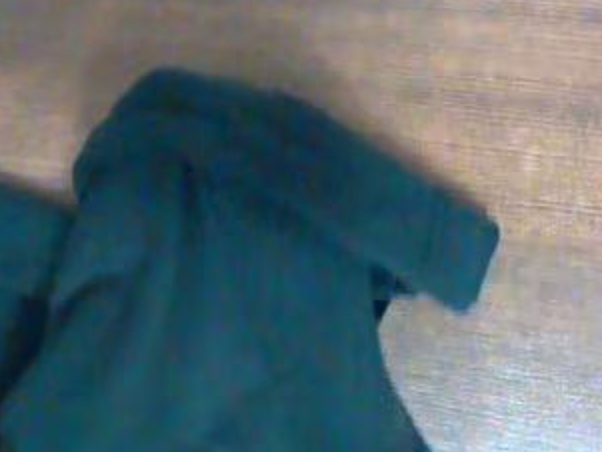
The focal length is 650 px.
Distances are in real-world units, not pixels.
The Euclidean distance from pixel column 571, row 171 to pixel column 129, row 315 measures 0.142 m.
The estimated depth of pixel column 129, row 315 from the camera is 0.200 m.
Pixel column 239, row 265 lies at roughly 0.199 m from the camera.
